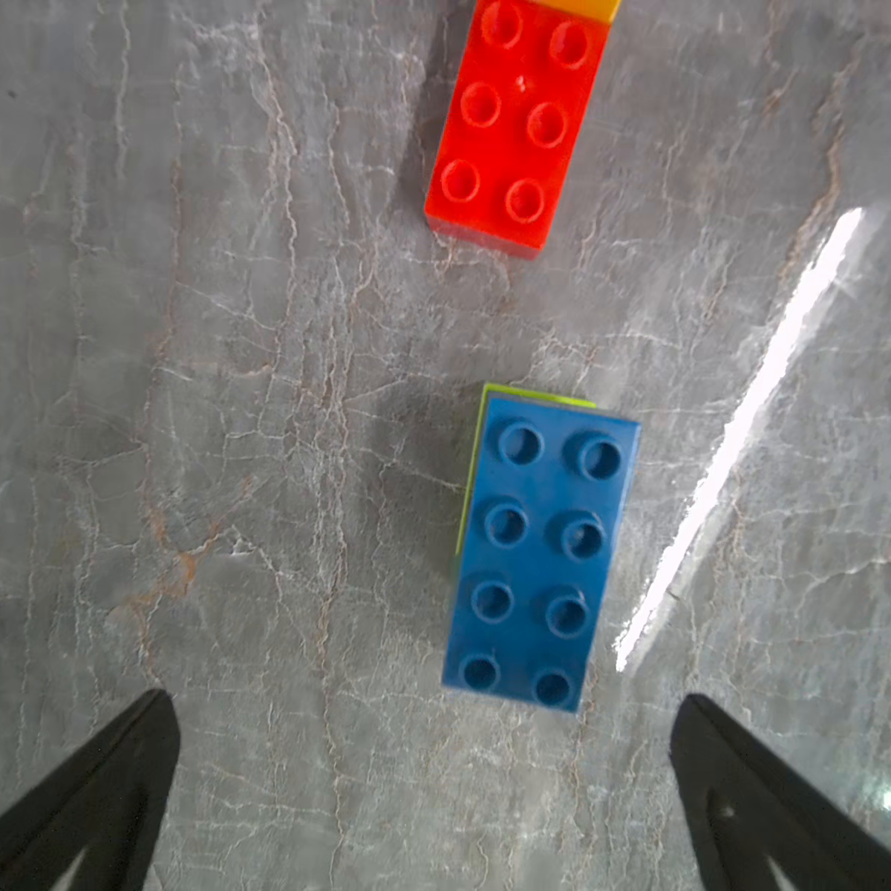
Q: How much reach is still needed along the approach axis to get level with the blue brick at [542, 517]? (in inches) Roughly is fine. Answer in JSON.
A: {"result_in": 1}
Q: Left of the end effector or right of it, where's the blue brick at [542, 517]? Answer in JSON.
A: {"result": "right"}
